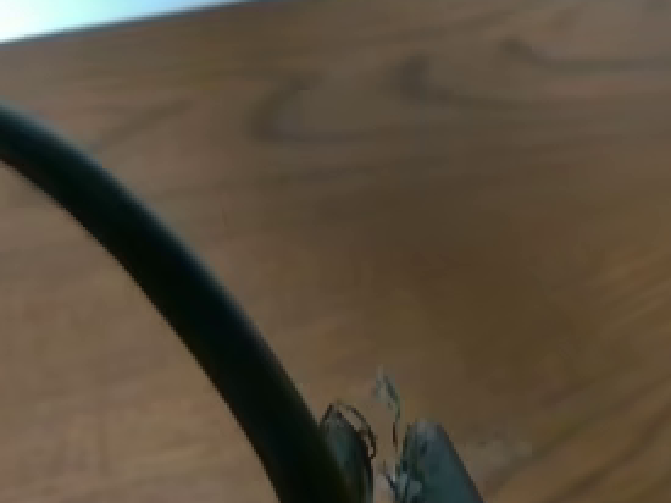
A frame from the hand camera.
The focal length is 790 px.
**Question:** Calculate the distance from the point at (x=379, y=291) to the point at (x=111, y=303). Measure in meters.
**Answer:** 0.144 meters

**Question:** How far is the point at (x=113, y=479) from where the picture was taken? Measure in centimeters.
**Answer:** 39.7 centimeters

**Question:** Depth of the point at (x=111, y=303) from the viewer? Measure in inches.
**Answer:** 16.9 inches

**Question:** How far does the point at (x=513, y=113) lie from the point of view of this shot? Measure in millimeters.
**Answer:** 483 millimeters

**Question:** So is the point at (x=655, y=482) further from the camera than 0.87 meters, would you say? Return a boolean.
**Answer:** false

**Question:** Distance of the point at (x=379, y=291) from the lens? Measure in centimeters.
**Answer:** 43.8 centimeters

